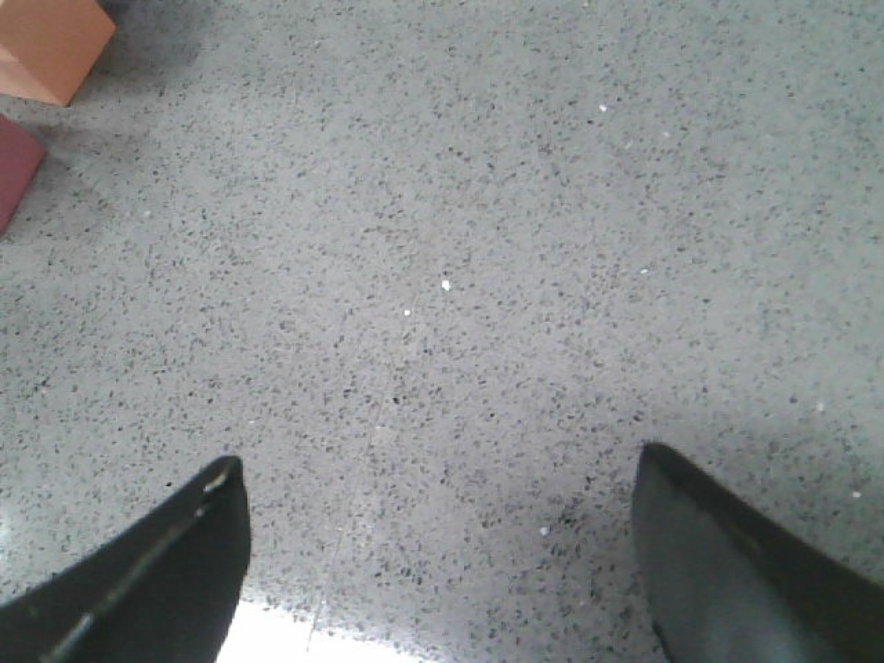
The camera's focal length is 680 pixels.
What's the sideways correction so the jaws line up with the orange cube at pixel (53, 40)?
Left by 8.4 in.
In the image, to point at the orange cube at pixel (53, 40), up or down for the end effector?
Up.
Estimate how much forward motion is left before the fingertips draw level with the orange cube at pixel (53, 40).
11.9 in.
